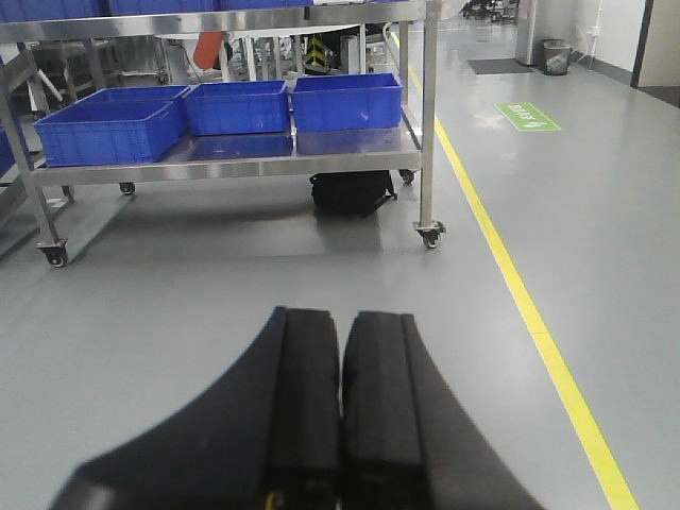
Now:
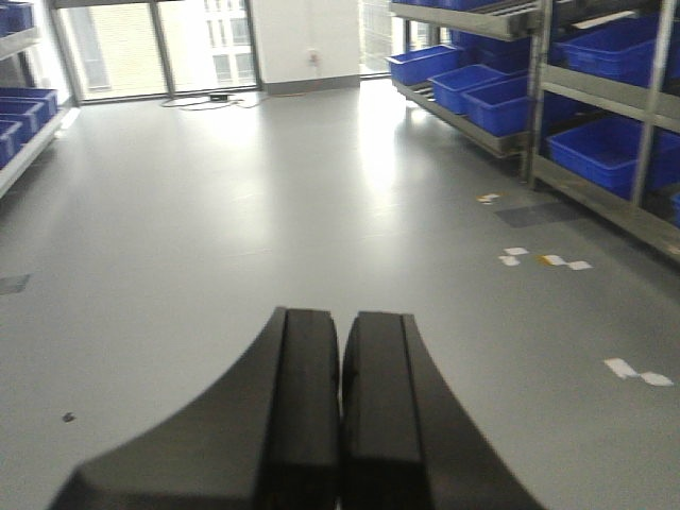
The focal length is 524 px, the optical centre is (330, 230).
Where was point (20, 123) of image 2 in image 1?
out of view
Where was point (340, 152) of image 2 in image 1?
hidden
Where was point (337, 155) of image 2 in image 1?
hidden
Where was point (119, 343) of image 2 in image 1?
[45, 331]
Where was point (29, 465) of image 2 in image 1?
out of view
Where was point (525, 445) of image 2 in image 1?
hidden
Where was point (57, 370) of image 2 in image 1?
out of view
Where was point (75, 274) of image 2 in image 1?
out of view
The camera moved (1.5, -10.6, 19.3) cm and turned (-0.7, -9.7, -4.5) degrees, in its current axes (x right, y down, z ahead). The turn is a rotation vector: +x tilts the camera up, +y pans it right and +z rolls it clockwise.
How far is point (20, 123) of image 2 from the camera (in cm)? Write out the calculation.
In image 1: out of view, so can't triangulate
Depth by eye ≈ 276.4 cm
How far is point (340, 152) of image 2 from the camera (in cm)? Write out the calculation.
In image 1: hidden, so can't triangulate
Depth by eye ≈ 300.0 cm
